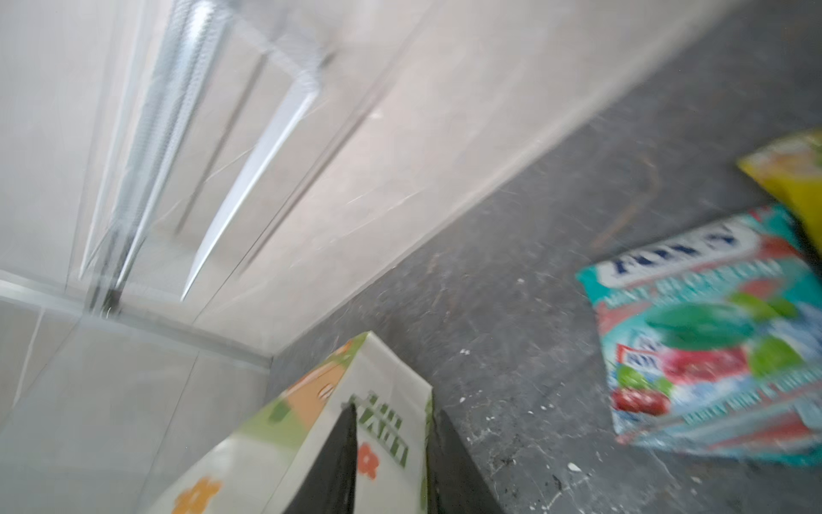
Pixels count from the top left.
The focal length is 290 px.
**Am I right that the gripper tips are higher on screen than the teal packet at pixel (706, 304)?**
No.

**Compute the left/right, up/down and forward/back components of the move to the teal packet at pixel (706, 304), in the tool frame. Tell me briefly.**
Move 22.4 centimeters right, 3.2 centimeters down and 10.4 centimeters forward.

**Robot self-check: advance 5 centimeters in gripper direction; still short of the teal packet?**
Yes

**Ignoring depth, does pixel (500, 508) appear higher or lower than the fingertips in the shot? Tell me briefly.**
In the shot, pixel (500, 508) appears lower than the fingertips.

